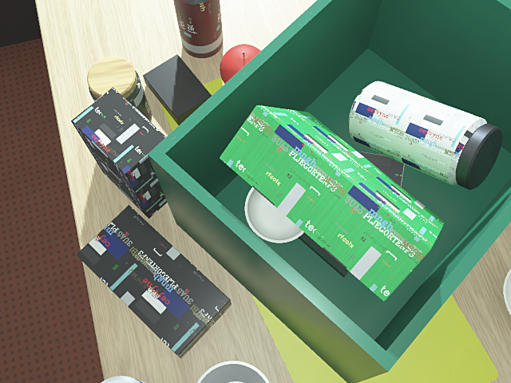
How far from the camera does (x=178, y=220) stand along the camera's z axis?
0.744 m

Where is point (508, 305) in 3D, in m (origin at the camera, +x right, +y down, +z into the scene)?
(0.308, 0.139, 0.713)

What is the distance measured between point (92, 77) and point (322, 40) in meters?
0.288

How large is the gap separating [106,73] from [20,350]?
1.166 metres

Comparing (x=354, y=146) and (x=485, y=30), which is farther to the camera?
(x=354, y=146)

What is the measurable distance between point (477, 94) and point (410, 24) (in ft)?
0.419

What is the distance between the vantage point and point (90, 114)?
0.666 meters

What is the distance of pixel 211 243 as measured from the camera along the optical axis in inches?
26.93

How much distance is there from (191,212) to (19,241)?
127.8 centimetres

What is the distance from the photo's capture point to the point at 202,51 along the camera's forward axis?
33.48 inches

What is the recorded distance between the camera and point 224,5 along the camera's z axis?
909 millimetres

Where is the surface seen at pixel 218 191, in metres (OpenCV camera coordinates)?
(-0.050, 0.001, 0.784)

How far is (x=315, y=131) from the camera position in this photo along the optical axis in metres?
0.606

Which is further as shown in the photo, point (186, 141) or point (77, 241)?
point (77, 241)

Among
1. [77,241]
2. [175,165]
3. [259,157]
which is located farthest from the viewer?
[77,241]

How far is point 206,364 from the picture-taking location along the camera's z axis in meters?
0.714

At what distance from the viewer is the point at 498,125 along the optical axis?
78.8 cm

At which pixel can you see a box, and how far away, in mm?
(334, 195), 511 mm
